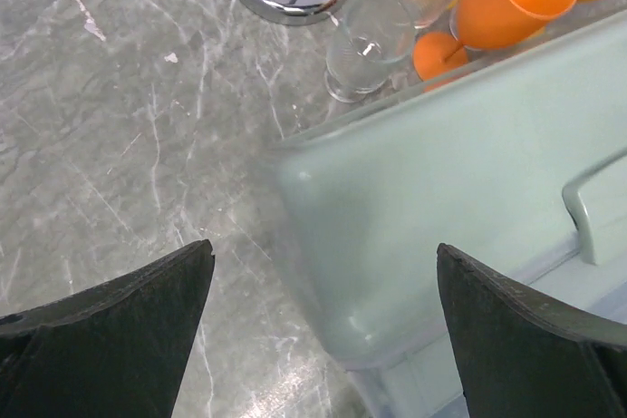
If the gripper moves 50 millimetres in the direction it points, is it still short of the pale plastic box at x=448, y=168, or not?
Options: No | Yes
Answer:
Yes
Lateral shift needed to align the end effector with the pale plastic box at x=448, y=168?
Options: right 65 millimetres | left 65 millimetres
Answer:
right 65 millimetres
